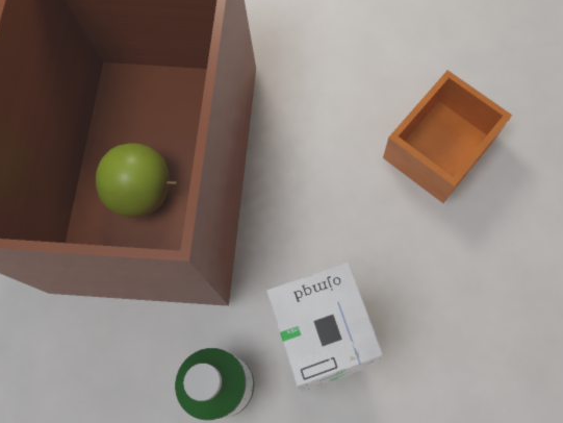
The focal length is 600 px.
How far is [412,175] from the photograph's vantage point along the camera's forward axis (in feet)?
2.254

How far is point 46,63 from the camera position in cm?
61.9

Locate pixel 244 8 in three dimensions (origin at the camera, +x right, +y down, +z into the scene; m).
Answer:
(-0.039, -0.213, 0.628)

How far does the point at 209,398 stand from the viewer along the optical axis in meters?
0.512

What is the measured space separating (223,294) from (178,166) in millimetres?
179

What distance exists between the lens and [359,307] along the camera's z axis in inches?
18.04

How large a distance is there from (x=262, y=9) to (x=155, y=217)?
1.007ft

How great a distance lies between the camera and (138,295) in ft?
2.104

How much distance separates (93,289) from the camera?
625 millimetres

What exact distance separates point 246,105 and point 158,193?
14.2 cm

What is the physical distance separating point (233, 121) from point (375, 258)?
22.1 centimetres

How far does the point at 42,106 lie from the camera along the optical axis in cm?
61.7

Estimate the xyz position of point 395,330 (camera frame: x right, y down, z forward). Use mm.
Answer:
(125, 130, 648)

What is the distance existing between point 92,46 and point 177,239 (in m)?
0.256

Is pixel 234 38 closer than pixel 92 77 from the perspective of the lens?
Yes

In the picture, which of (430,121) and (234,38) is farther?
(430,121)

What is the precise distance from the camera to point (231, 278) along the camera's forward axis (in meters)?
0.672

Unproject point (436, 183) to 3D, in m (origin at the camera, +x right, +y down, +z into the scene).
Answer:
(0.173, -0.031, 0.659)

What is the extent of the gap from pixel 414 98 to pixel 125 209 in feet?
1.208

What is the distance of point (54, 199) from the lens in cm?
66.1
